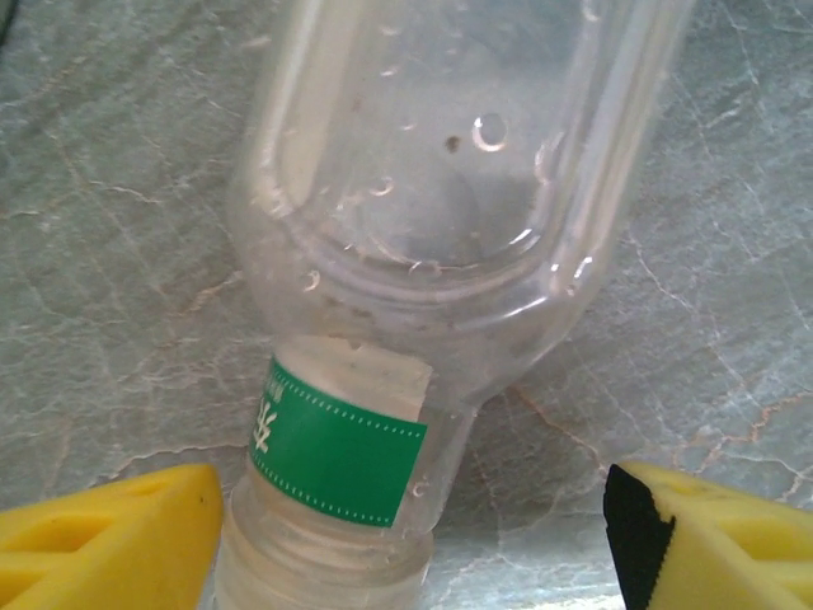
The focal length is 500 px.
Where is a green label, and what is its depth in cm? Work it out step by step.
Position in the image: (343, 458)
Opposite edges: (306, 504), (349, 402)
Span in pixels = √((349 - 306)² + (504 - 402)²) = 111 px
Actual span ≈ 1.8 cm
Depth = focal length × actual span / span in pixels = 500 × 1.8 / 111 = 8.1 cm
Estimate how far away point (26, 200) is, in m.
0.130
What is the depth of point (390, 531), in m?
0.080
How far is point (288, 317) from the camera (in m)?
0.077
